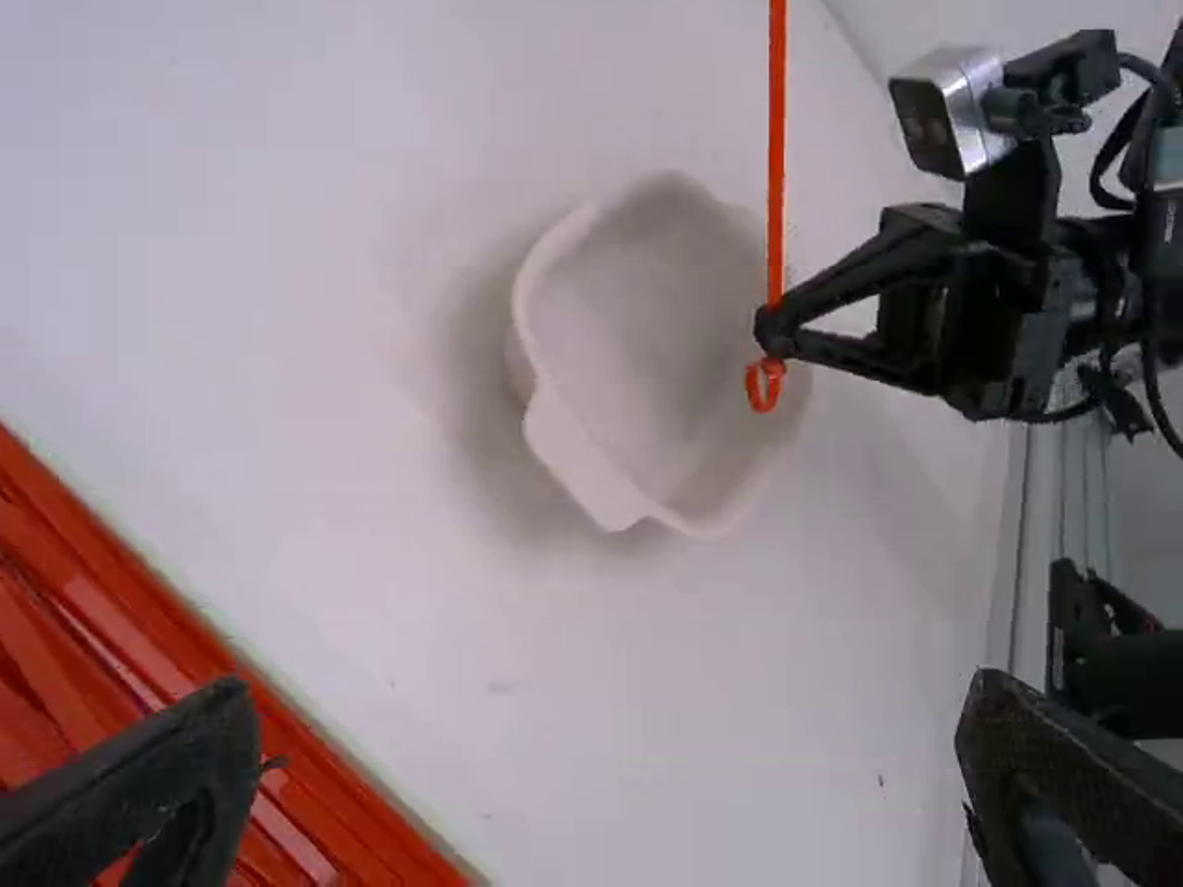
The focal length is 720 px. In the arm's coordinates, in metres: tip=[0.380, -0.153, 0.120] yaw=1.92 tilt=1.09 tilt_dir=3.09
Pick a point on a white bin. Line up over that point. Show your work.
White bin: at (592, 462)
Spot straight below the gripper: (303, 779)
Gap right in the picture ≈ 0.076 m
Gap up in the picture ≈ 0.109 m
Picture right, in the arm's axes = (cos(yaw), sin(yaw)) = (cos(1.92), sin(1.92)) = (-0.342, 0.940)
Picture up, in the arm's axes = (-sin(yaw), cos(yaw)) = (-0.940, -0.342)
Move = gap right * picture right + gap up * picture up = 0.076 * (-0.342, 0.940) + 0.109 * (-0.940, -0.342) = (-0.128, 0.034) m
Goal = tip + move = (0.380, -0.153) + (-0.128, 0.034) = (0.252, -0.119) m
Distance to move = sqrt((-0.128)^2 + 0.034^2) = 0.132 m
Lined up before the move (within 0.02 m)? 0.132 >= 0.02, so no
